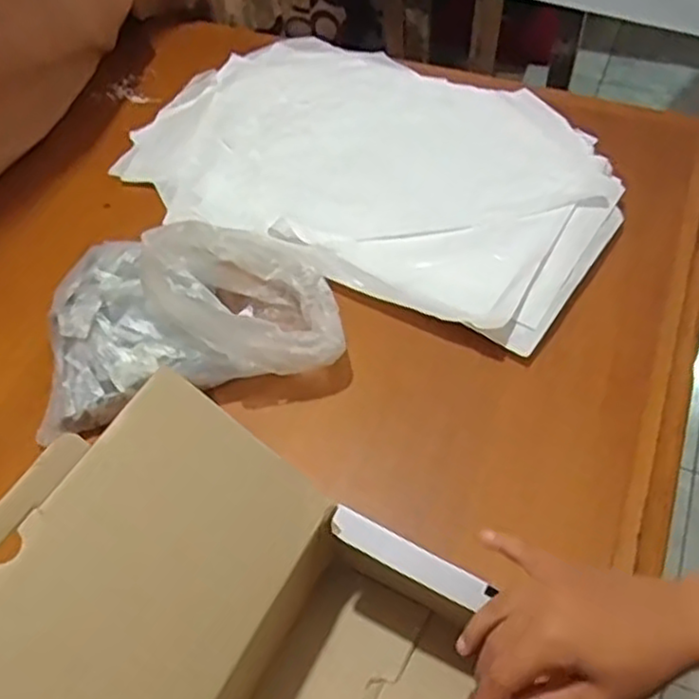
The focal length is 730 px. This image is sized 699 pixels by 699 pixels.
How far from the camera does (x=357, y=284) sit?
0.707 m

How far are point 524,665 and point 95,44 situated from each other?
2.845 feet

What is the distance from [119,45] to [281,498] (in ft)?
2.548

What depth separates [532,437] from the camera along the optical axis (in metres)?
0.628

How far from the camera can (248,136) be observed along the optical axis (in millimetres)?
826

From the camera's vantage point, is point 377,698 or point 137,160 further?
point 137,160

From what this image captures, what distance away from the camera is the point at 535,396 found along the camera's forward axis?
645mm

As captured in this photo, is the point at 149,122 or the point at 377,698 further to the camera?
the point at 149,122

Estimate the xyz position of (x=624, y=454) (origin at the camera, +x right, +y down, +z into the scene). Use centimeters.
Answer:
(23.2, 8.9, 62.1)

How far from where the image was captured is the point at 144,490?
444 mm

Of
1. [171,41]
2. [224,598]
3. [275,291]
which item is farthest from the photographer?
[171,41]

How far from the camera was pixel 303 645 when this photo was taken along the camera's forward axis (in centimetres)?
52.9

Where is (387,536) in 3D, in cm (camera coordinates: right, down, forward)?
(2.5, 12.1, 47.2)

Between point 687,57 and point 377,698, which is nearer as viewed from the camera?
point 377,698

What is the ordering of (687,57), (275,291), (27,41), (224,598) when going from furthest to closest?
1. (687,57)
2. (27,41)
3. (275,291)
4. (224,598)

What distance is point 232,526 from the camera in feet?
1.535

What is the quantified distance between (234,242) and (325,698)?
0.391 meters

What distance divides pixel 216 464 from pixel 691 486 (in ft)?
3.969

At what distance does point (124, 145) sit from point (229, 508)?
0.568m

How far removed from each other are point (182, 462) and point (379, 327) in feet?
0.908

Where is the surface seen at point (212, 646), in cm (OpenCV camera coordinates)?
(-8.5, 18.4, 45.1)

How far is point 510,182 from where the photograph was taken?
783 mm

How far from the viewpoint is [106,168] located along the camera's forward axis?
33.44 inches
